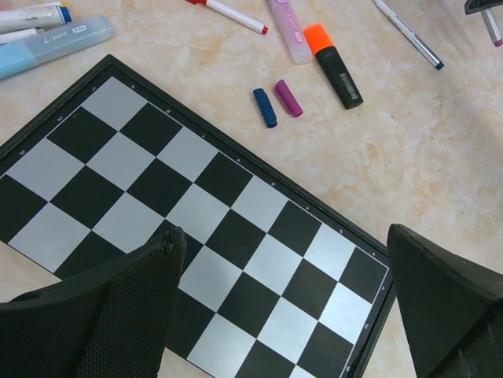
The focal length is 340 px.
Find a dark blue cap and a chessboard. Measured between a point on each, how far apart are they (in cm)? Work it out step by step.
Dark blue cap: pixel (261, 96), depth ~ 34.7 cm
Chessboard: pixel (117, 168), depth ~ 25.8 cm
Difference across the image ~ 12.9 cm
Depth difference = 34.7 - 25.8 = 8.9 cm
Total distance = sqrt(difference across the image**2 + depth difference**2) = sqrt(12.9**2 + 8.9**2) = 15.7 cm
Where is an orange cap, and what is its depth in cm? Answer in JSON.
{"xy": [316, 35], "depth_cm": 38.6}
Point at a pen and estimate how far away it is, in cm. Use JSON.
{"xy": [392, 16], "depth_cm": 44.7}
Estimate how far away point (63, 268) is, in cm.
22.8
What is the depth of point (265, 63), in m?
0.372
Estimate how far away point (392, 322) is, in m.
0.322
